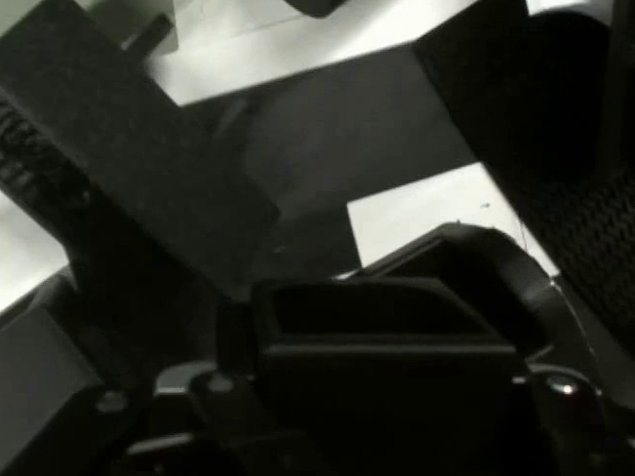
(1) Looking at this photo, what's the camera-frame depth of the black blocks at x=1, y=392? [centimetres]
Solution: Around 15.3 centimetres.
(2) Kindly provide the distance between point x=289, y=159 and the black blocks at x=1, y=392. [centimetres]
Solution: My estimate is 10.4 centimetres.
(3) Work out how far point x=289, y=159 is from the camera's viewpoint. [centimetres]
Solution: Estimated at 21.2 centimetres.
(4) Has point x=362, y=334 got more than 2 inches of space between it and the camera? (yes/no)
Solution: yes
